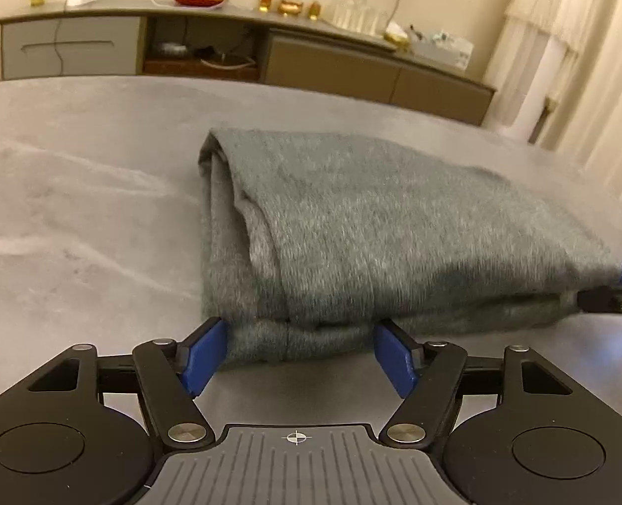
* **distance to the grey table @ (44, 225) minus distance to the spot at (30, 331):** 5.6 cm
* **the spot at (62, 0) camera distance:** 113.3 cm
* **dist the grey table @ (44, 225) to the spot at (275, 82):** 134.6 cm
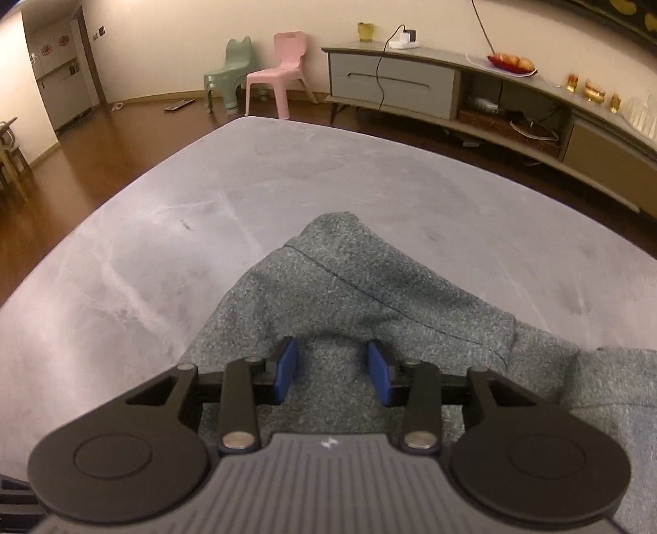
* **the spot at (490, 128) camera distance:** 103.9 cm
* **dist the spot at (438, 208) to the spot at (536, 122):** 135.1 cm
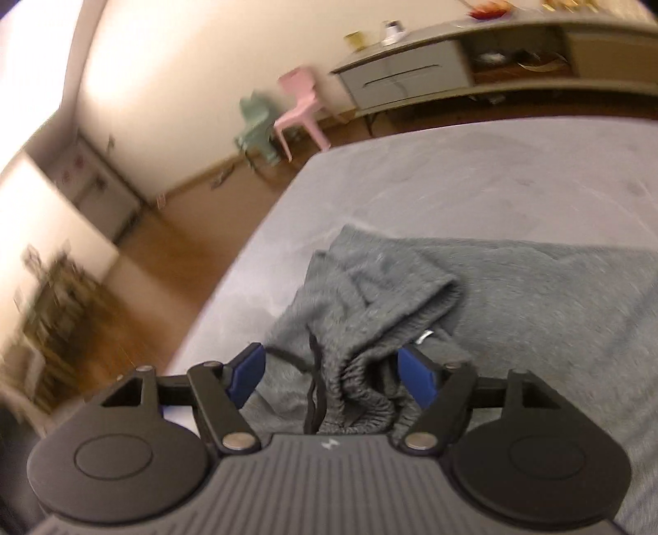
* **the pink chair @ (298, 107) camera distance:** 175.0 cm
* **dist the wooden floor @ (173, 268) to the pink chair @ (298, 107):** 132.2 cm
